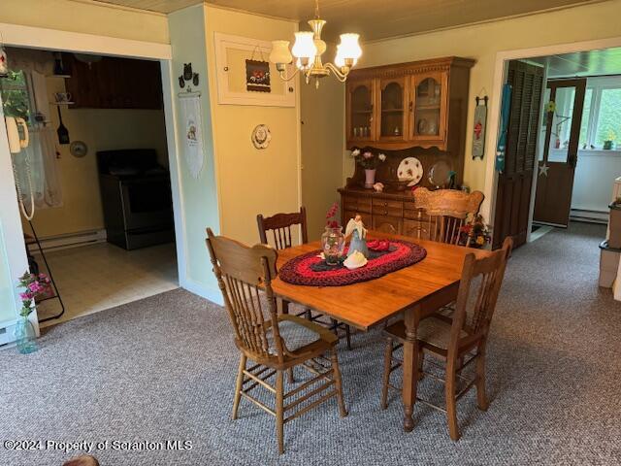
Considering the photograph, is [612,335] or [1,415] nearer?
[1,415]

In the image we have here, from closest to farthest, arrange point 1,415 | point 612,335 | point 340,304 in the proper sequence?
point 340,304 → point 1,415 → point 612,335

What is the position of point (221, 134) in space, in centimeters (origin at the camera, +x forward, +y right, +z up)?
(348, -70, 77)

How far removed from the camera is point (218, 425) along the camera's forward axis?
2.24 m

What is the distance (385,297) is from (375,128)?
115 inches

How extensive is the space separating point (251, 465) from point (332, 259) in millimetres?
1050

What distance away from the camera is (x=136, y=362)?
2871mm

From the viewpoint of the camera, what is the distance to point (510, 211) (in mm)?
4969

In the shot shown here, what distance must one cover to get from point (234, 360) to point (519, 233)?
3956 millimetres

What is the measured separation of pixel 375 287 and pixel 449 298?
1.74 ft

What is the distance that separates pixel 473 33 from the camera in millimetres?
4121

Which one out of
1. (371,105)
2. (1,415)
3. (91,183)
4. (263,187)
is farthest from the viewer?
(91,183)

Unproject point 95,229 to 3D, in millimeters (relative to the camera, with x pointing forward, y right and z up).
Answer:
(5871, -2843, 45)

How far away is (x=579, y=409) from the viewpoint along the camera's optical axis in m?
2.33

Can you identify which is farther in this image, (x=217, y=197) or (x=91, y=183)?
(x=91, y=183)

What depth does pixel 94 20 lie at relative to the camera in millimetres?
3186

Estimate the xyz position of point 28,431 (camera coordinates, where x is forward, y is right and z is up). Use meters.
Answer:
(2.22, -1.41, -0.99)

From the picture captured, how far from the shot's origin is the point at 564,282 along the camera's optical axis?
416cm

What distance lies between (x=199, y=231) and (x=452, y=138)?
2478mm

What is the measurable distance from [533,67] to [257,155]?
324 centimetres

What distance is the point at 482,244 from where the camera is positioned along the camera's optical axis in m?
4.25

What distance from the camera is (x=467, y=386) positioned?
220 centimetres

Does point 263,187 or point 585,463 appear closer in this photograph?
point 585,463
